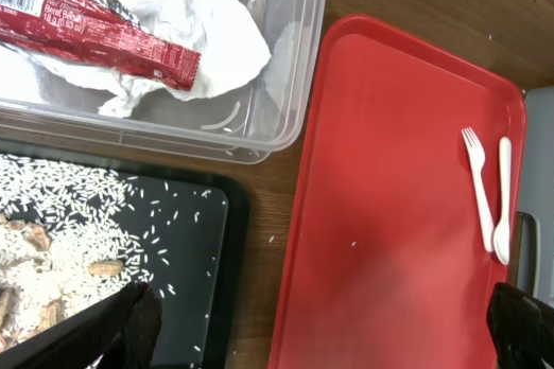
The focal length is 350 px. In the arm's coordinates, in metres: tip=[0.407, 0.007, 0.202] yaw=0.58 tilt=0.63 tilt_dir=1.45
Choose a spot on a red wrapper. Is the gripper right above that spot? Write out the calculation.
Red wrapper: at (46, 19)
Spot straight below the gripper: (216, 221)
Error right in the image: about -0.106 m
Error up in the image: about 0.130 m
Image right, in the arm's axes = (cos(yaw), sin(yaw)) = (cos(0.58), sin(0.58)) = (0.836, 0.548)
Image up, in the arm's axes = (-sin(yaw), cos(yaw)) = (-0.548, 0.836)
Move = error right * image right + error up * image up = -0.106 * (0.836, 0.548) + 0.130 * (-0.548, 0.836) = (-0.160, 0.051) m
New position = tip + move = (0.407, 0.007) + (-0.160, 0.051) = (0.247, 0.058) m
Distance to move = sqrt((-0.160)^2 + 0.051^2) = 0.168 m
Lined up (within 0.02 m)? 0.168 >= 0.02, so no
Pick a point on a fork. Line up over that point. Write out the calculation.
Fork: at (475, 151)
Spot straight below the gripper: (216, 221)
Error right in the image: about 0.295 m
Error up in the image: about 0.072 m
Image right, in the arm's axes = (cos(yaw), sin(yaw)) = (cos(0.58), sin(0.58)) = (0.836, 0.548)
Image up, in the arm's axes = (-sin(yaw), cos(yaw)) = (-0.548, 0.836)
Move = error right * image right + error up * image up = 0.295 * (0.836, 0.548) + 0.072 * (-0.548, 0.836) = (0.207, 0.222) m
New position = tip + move = (0.407, 0.007) + (0.207, 0.222) = (0.614, 0.229) m
Distance to move = sqrt(0.207^2 + 0.222^2) = 0.304 m
Lined up to begin with (within 0.02 m)? 0.304 >= 0.02, so no
